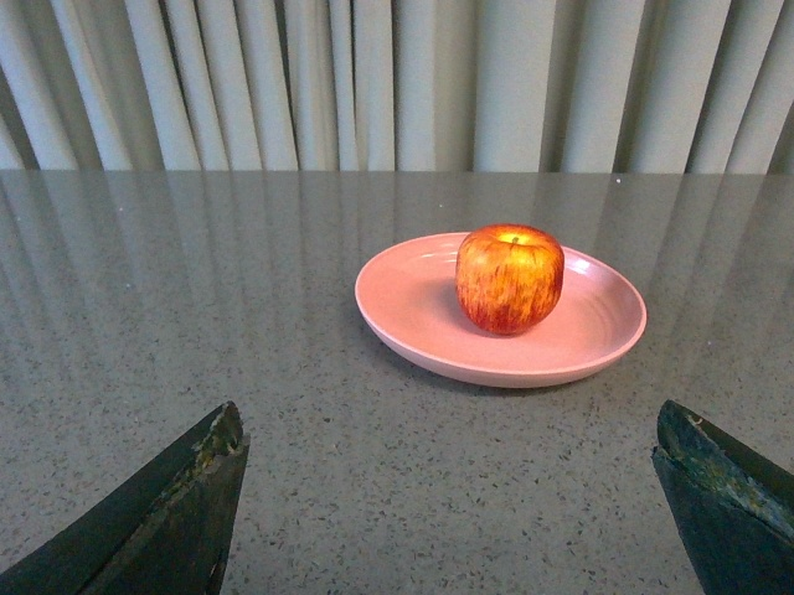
The breadth of the apple located at [511, 263] is about seven centimetres.
From the lens, the apple located at [511, 263] is about twenty-nine centimetres away.
The distance from the camera to the plate located at [406, 300] comes out to thirty-seven centimetres.
